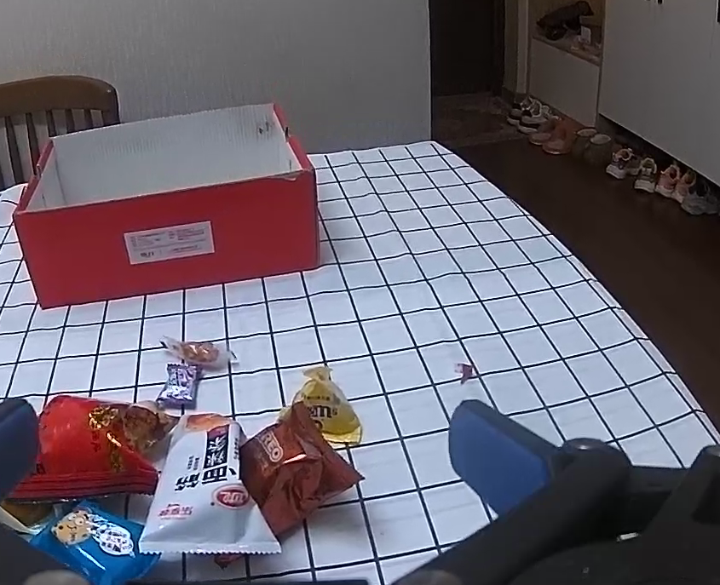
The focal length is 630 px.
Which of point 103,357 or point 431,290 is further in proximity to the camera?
point 431,290

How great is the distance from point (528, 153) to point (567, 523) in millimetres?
2856

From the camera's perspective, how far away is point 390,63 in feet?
4.895

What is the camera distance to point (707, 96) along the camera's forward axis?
1988 mm

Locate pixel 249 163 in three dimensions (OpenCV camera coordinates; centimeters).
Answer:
(-13.2, -15.6, 74.6)

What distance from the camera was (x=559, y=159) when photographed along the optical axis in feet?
8.846

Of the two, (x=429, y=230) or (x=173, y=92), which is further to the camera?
(x=173, y=92)

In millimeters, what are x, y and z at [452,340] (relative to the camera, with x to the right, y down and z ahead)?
(77, 40, 525)

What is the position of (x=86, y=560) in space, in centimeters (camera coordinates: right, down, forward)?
(-14.5, 15.2, 30.5)

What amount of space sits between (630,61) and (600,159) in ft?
1.473

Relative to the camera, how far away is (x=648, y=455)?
41.2 centimetres

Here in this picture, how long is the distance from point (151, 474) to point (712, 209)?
2.429 meters

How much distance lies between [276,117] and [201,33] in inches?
30.48

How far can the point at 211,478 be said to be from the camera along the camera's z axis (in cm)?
32.3

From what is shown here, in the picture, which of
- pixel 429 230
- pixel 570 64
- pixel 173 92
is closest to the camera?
pixel 429 230

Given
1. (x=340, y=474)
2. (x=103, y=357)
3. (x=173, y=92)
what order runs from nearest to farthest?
1. (x=340, y=474)
2. (x=103, y=357)
3. (x=173, y=92)

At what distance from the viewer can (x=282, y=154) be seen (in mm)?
710

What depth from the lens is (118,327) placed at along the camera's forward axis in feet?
1.774

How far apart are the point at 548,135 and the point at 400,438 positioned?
103.98 inches

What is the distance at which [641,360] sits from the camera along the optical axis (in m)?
0.493

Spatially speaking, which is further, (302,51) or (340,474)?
(302,51)

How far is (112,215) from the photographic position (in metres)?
0.521

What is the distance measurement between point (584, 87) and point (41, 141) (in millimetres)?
2354
